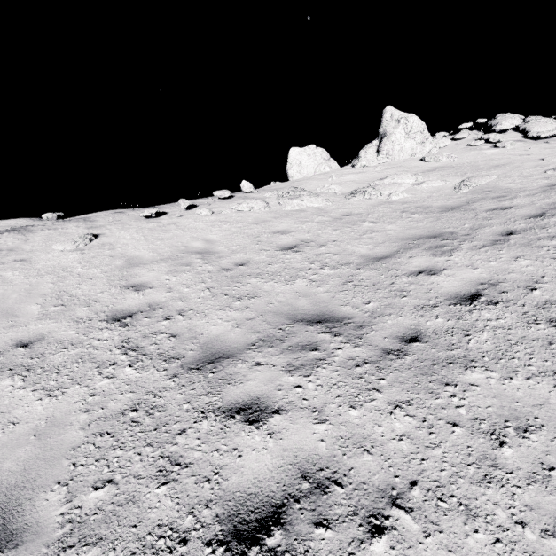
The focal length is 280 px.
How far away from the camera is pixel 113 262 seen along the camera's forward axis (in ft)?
23.7

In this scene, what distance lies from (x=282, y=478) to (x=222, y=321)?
2.87 m

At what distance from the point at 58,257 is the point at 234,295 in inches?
216

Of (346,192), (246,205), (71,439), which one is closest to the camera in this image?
(71,439)

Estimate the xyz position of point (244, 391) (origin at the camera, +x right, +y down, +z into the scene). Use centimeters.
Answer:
(-40, 134, 335)

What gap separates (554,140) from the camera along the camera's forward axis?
11972mm

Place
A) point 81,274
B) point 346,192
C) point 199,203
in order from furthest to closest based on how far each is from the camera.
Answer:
1. point 199,203
2. point 346,192
3. point 81,274

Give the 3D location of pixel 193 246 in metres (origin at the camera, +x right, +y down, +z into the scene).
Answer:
(-2.36, -0.90, 7.93)

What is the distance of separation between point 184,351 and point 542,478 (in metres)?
4.04

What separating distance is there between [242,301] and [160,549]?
368 centimetres

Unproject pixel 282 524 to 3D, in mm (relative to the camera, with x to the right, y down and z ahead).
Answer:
(31, 1812, 2087)

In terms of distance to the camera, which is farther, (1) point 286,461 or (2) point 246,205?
(2) point 246,205

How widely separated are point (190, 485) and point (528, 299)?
485cm

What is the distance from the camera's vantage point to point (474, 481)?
7.11 feet

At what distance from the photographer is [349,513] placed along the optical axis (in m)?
2.09

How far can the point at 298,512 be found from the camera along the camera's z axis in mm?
2144

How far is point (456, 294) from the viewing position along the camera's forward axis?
14.8 ft

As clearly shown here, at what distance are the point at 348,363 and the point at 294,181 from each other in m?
13.5

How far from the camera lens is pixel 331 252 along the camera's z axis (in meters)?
7.00

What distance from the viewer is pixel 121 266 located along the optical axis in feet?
22.9

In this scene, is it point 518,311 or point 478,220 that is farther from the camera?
point 478,220

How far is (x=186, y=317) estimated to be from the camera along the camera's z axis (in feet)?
16.6

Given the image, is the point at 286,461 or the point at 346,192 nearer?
the point at 286,461
